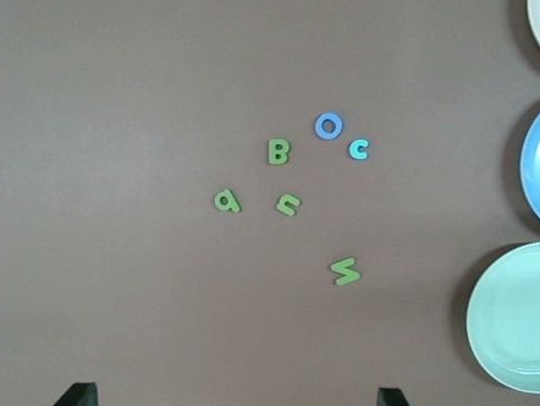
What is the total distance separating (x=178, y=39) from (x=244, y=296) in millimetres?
339

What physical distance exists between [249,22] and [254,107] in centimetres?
10.5

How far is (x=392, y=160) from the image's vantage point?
612 millimetres

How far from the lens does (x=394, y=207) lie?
614mm

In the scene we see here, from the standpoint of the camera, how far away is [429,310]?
24.33 inches

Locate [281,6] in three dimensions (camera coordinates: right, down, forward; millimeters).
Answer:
(15, -245, 608)

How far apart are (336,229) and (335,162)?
0.284 ft

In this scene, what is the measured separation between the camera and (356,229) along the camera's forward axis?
615 millimetres

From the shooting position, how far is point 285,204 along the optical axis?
0.613m

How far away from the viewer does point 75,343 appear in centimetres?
62.4

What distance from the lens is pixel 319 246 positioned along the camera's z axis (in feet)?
2.023

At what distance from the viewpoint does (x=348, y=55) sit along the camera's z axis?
1.997 ft

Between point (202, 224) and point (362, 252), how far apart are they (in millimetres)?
212

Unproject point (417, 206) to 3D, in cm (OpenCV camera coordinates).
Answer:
(19.0, 0.5, 61.4)

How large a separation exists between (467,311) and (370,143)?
0.803 ft

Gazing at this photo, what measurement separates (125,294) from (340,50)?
42.0 cm

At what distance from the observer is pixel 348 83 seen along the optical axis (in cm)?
61.0

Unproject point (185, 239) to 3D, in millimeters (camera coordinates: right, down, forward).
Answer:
(-111, 48, 618)
